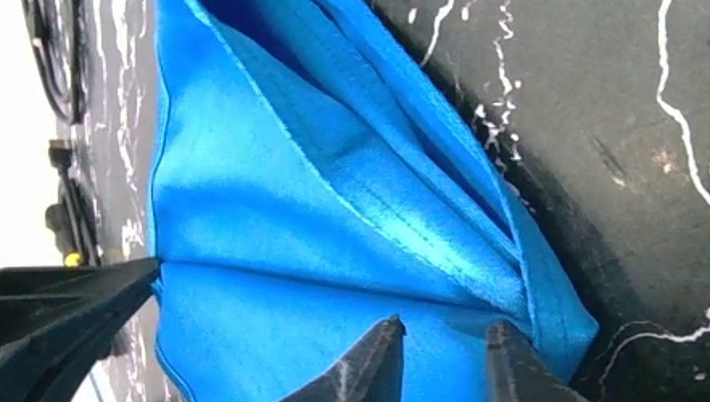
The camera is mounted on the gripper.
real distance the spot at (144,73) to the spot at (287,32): 199 mm
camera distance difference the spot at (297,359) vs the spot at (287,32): 38 mm
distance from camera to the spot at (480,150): 143 mm
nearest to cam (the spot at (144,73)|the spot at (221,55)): the spot at (221,55)
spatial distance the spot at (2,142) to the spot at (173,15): 479 mm
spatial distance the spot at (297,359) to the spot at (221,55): 109 mm
